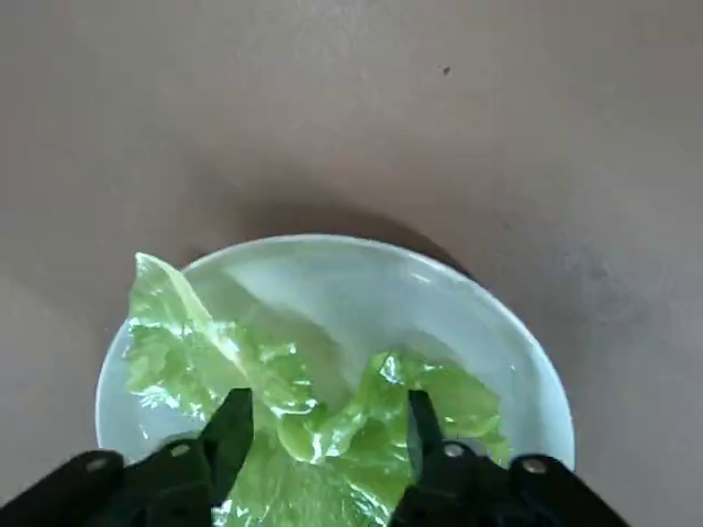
How far from the camera would you say the spot at pixel 120,496 is?
97 millimeters
is the camera less than 200 millimeters away from the spot at pixel 127,472
yes
Report the point-to-point distance between the spot at pixel 350,470 and the spot at pixel 454,307.
77 millimeters
What distance is the spot at pixel 651,451 from the camera at?
175 millimeters
From the camera's point of view, is the spot at pixel 350,470 or the spot at pixel 165,300 farther away?
the spot at pixel 350,470
If I'm looking through this camera, how far away is the spot at pixel 405,358?
154 millimeters
What's the as-the-crow-flies distance from the spot at pixel 127,472 to the spot at pixel 651,451?
195 millimeters
The spot at pixel 454,307 — depth?
148 millimeters
